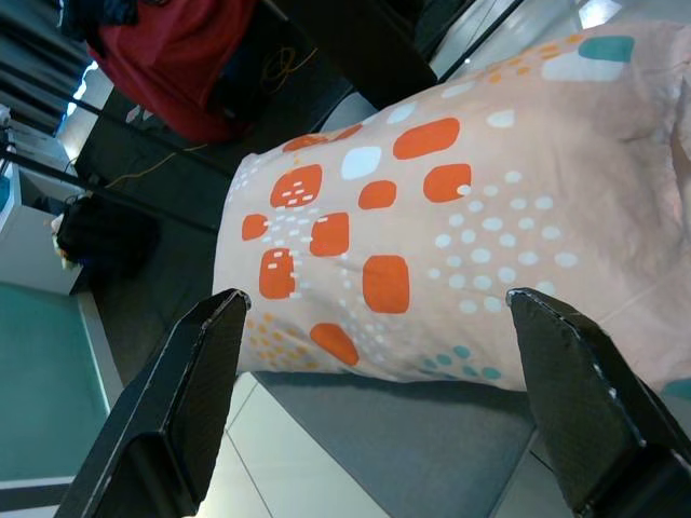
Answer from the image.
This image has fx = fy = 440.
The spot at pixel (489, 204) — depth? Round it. From the look of it, the spot at pixel (489, 204) is 43cm from the camera.
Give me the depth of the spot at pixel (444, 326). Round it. From the viewpoint of this photo, the spot at pixel (444, 326) is 44cm away.
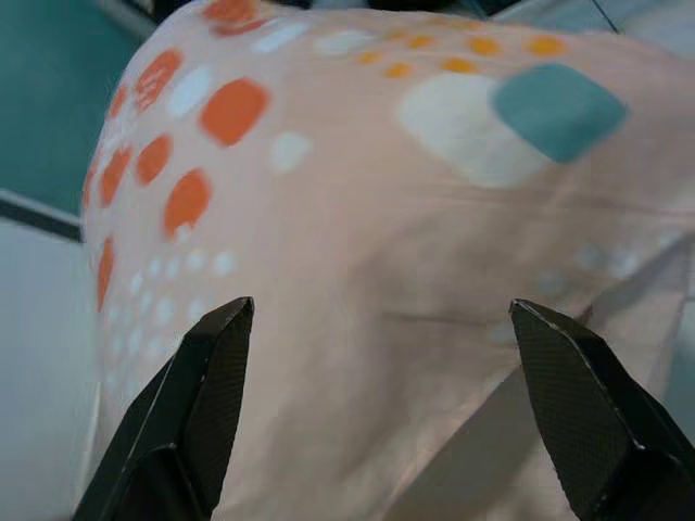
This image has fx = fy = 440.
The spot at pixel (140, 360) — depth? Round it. From the look of it, the spot at pixel (140, 360) is 26cm from the camera.
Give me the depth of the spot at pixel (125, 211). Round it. From the viewpoint of this photo, the spot at pixel (125, 211) is 34cm away.
